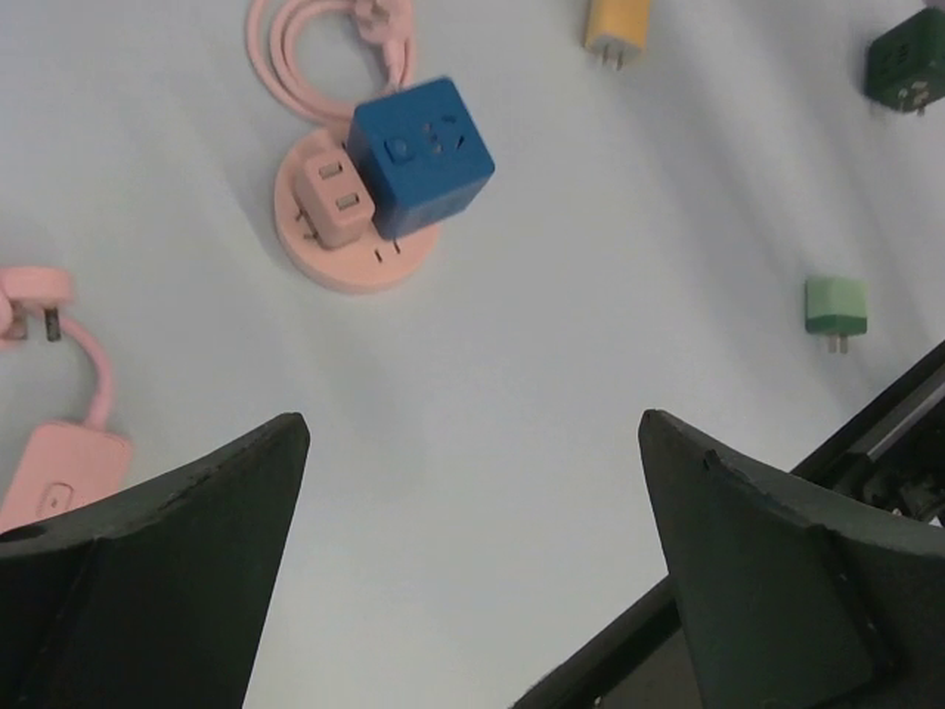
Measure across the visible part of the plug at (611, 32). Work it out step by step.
True size ≈ 4.4 cm
Endpoints: (587, 31), (646, 35)
Size in pixels = √((646 − 587)² + (35 − 31)²) = 59 px
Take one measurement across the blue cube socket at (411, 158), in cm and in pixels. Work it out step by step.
True size ≈ 6.6 cm
Endpoints: (362, 177), (478, 134)
Size in pixels = √((478 − 362)² + (177 − 134)²) = 124 px
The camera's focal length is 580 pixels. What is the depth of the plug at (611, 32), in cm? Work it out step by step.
Depth = focal length × true size ÷ size in pixels = 580 × 4.4 ÷ 59 = 43.3 cm
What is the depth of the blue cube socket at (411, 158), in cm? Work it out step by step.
Depth = focal length × true size ÷ size in pixels = 580 × 6.6 ÷ 124 = 30.9 cm
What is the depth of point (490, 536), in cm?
37.8
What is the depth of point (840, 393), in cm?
48.8
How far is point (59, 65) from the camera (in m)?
0.32
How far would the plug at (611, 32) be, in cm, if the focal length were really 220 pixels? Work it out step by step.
Depth = focal length × true size ÷ size in pixels = 220 × 4.4 ÷ 59 = 16.4 cm
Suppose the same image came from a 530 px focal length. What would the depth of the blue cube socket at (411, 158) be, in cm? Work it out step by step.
Depth = focal length × true size ÷ size in pixels = 530 × 6.6 ÷ 124 = 28.2 cm
